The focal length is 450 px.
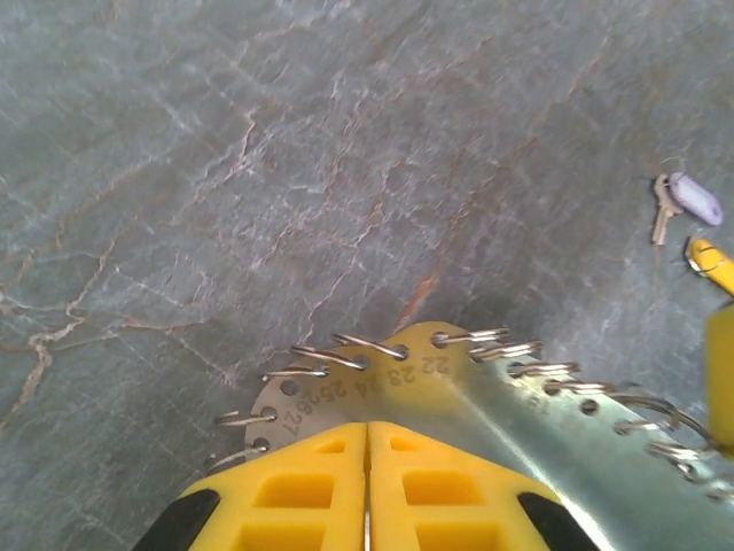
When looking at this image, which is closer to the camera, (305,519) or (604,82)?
(305,519)

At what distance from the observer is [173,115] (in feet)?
0.539

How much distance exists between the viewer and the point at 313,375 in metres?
0.146

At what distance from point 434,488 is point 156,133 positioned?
5.85 inches

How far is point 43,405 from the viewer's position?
0.406 feet

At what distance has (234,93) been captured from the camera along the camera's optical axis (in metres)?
0.177

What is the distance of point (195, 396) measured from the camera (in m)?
0.139

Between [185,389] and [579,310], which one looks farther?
[579,310]

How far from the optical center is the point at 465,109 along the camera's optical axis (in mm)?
225

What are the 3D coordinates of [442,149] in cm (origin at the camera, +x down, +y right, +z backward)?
(-5.9, 3.8, -21.1)

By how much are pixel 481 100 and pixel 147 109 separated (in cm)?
15.9

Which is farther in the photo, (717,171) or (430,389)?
(717,171)

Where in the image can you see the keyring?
(505, 396)

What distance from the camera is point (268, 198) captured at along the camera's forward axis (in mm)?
169

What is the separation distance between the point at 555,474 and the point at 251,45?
0.635ft

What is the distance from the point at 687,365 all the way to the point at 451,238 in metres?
0.149

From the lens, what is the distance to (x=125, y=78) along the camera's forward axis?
161mm

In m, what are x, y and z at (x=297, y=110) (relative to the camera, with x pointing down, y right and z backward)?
(-0.068, -0.026, -0.186)
